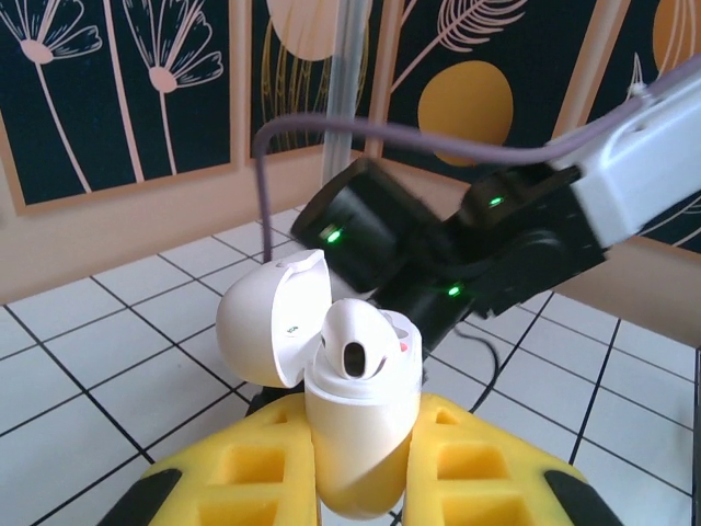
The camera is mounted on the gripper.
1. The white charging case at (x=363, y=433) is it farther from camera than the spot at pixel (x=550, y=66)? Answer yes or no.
No.
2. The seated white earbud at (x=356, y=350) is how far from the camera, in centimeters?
The camera is 7.2cm from the seated white earbud at (x=356, y=350).
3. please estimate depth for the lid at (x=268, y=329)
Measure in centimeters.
That's 7.1cm.
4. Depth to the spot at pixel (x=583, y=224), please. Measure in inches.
I'd estimate 9.2in.
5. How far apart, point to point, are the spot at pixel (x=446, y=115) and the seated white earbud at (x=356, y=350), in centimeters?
Close to 78.8cm.
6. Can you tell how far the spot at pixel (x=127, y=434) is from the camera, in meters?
It's 0.385m away.
